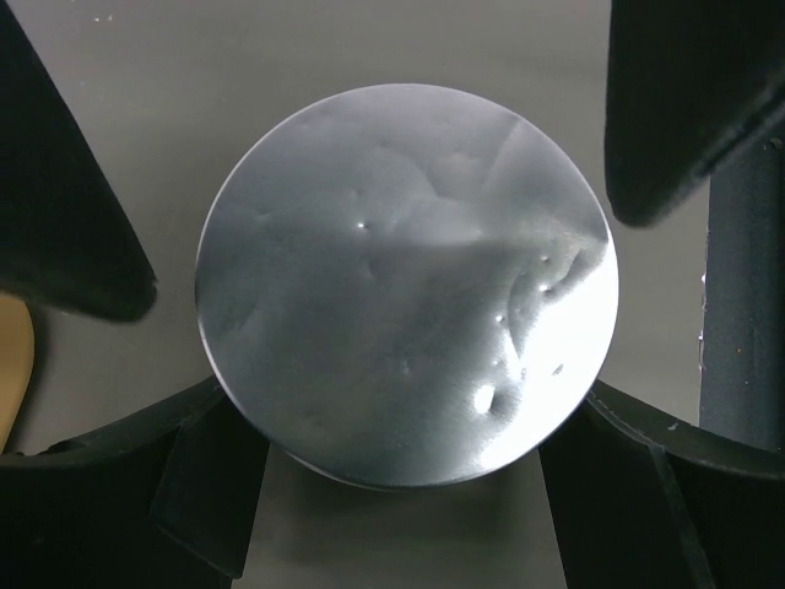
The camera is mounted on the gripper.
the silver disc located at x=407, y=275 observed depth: 91 millimeters
